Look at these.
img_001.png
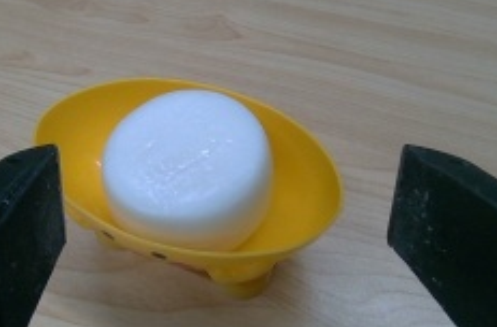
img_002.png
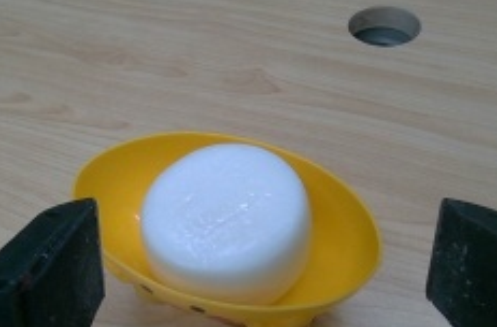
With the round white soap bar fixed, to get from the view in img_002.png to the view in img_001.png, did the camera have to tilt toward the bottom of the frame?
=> Yes.
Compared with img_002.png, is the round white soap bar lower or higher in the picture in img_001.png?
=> Higher.
